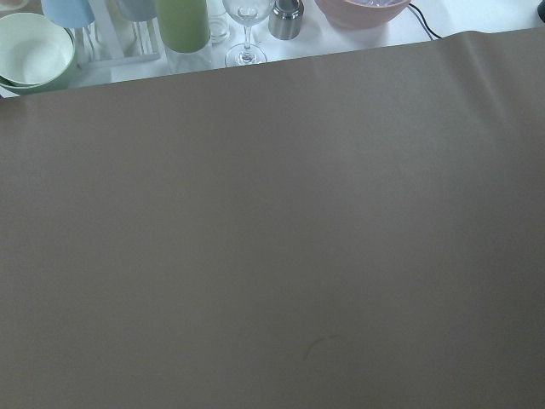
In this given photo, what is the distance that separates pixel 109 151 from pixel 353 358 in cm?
37.7

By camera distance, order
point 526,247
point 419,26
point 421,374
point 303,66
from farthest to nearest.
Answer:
point 419,26 > point 303,66 > point 526,247 > point 421,374

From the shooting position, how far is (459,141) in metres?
0.54

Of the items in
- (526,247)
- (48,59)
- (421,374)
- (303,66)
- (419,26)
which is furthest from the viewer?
(419,26)

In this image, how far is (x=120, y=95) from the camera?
0.52 metres

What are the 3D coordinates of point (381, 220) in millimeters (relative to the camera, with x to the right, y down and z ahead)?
(134, 17, 488)

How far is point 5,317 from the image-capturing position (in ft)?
1.37

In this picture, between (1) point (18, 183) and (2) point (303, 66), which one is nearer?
(1) point (18, 183)

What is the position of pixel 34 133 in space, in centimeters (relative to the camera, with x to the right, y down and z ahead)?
(-29.6, -9.1, 49.0)

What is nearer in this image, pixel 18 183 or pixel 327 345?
pixel 327 345

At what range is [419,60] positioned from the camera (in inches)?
22.72

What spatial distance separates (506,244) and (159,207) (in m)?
0.43

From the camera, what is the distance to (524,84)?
577mm

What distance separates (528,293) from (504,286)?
30mm

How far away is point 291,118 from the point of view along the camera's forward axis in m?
0.53

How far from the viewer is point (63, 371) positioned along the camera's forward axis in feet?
1.33

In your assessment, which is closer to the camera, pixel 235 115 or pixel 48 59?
pixel 235 115

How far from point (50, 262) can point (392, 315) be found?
388mm

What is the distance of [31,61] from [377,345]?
626 millimetres

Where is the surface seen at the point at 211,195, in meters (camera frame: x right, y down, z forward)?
(-0.075, -0.014, 0.482)

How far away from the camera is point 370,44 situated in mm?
699

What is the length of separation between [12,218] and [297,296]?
1.110 feet

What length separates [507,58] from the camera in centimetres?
59.1
